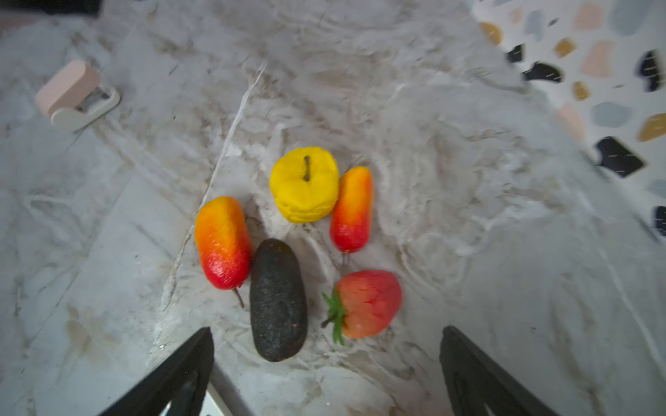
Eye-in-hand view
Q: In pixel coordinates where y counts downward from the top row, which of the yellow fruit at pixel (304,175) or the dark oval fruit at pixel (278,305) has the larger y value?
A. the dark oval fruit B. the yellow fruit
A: A
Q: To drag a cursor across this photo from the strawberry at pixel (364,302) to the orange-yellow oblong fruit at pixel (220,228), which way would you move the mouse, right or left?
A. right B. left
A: B
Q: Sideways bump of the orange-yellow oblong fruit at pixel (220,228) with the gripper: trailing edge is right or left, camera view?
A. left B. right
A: B
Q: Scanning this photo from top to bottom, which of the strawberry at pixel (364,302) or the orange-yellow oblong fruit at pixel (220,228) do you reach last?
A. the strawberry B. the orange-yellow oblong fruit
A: A
